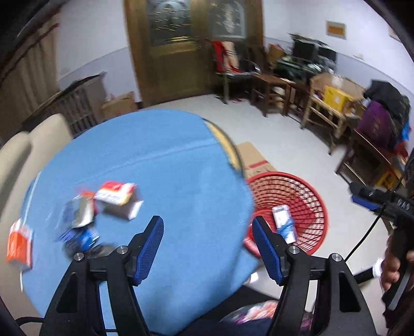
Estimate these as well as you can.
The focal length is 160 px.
Compute the depth of the wooden door seen at [180, 46] in camera coordinates. Report lengths in inches.
Answer:
74
Compute the depth of the red-and-white carton seen at [117, 198] in camera coordinates. Report lengths in inches.
Answer:
11
Compute the depth of the silver wrapper seen at [81, 214] in camera coordinates. Report lengths in inches.
Answer:
11
Compute the depth of the spot at pixel [207, 108] in camera coordinates. Report lengths in inches.
Answer:
84
